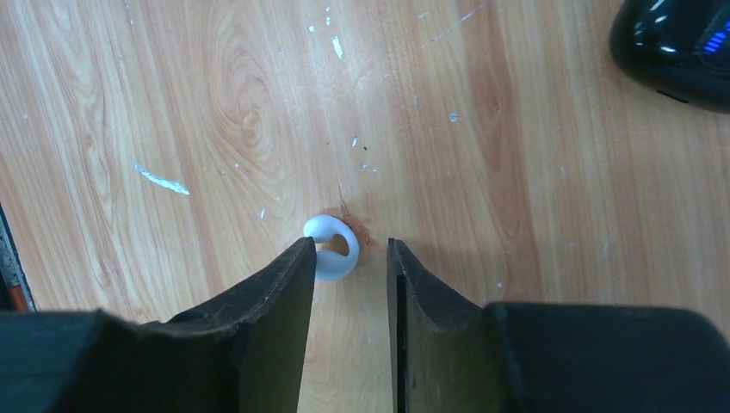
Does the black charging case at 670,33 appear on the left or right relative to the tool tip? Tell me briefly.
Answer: Right, I think.
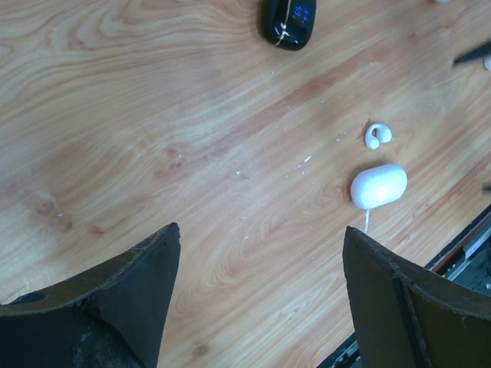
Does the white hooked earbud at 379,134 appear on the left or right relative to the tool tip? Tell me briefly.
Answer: Right, I think.
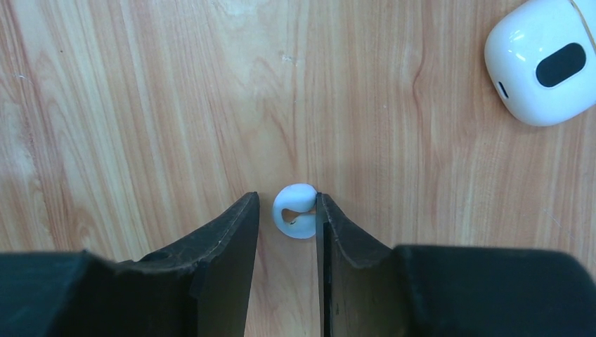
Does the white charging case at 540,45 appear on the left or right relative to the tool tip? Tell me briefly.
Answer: Right, I think.
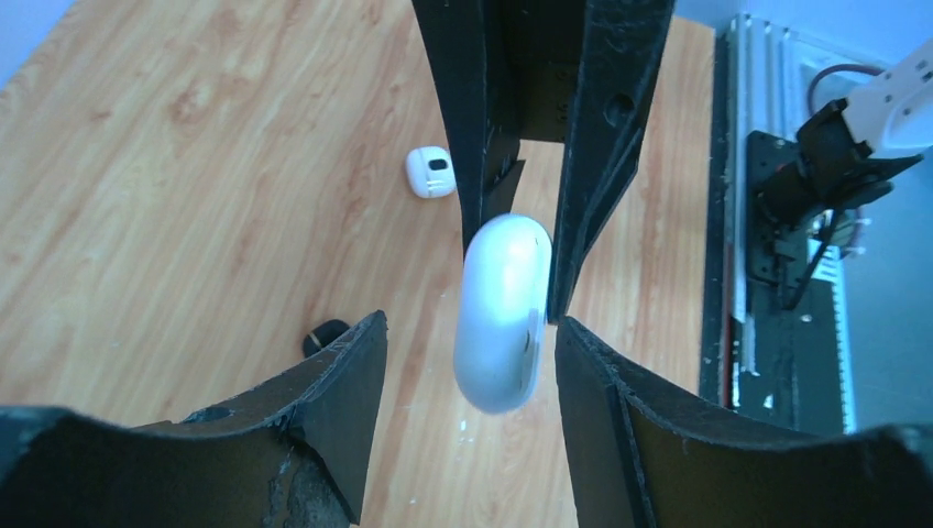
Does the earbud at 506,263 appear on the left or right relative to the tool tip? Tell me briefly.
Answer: Right, I think.
